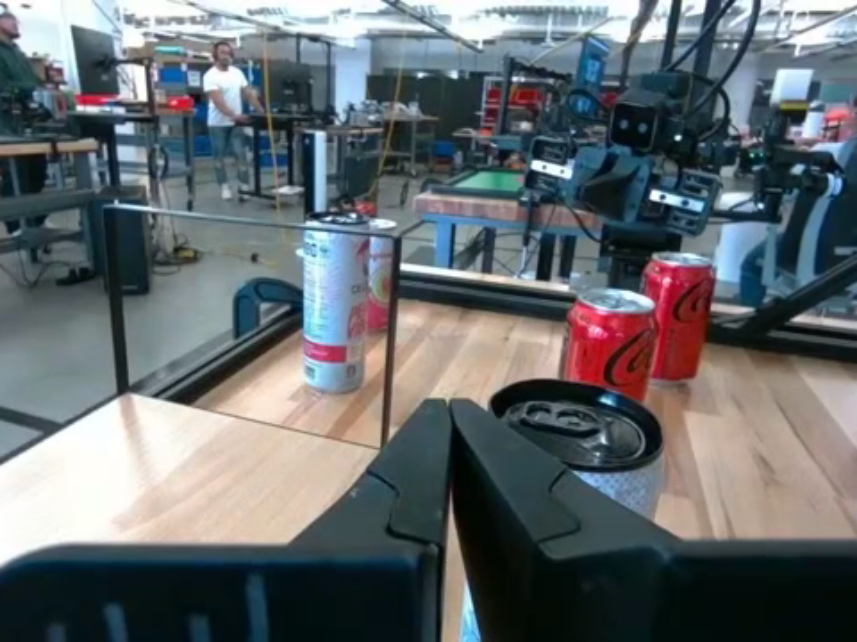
How far past the fingertips, in the pointing direction, is the white can at 332,250? Answer in centimeters. Round it. Spell it out.
Answer: thirty-eight centimetres
Does the white can at 332,250 sit on the left-hand side of the gripper in this picture? (Y/N)
Answer: Y
